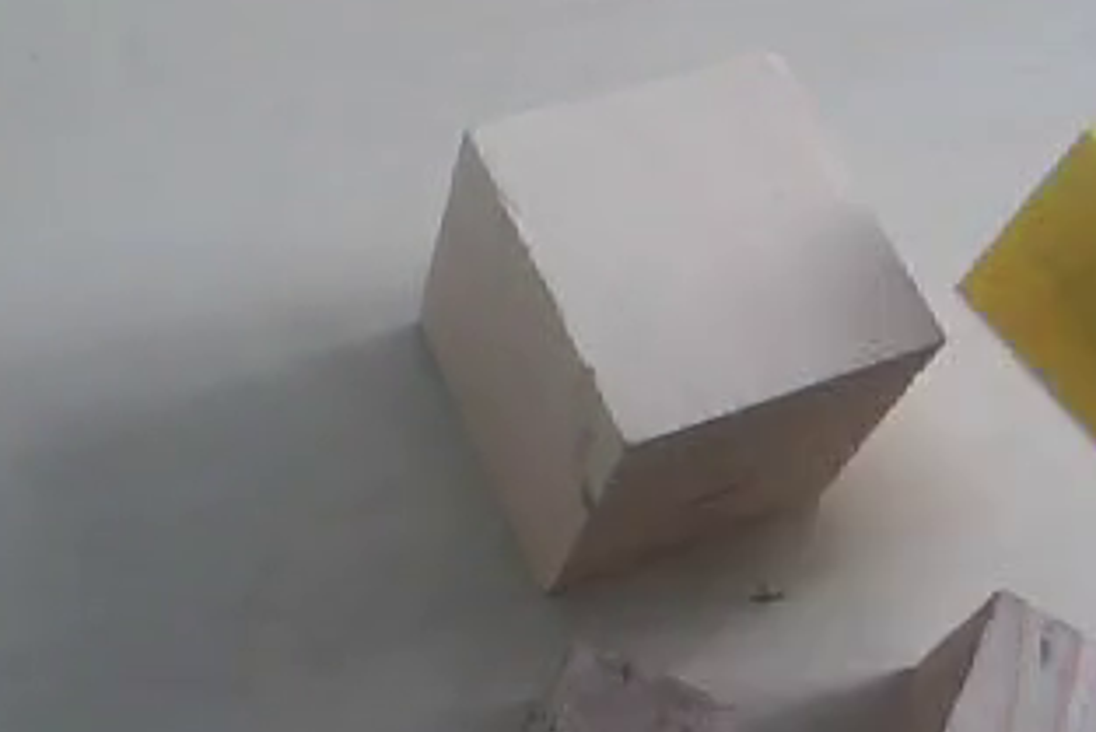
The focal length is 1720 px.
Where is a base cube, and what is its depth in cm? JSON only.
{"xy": [674, 320], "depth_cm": 35.3}
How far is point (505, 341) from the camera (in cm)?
37.8
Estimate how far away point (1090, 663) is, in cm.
37.7
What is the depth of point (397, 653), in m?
0.39
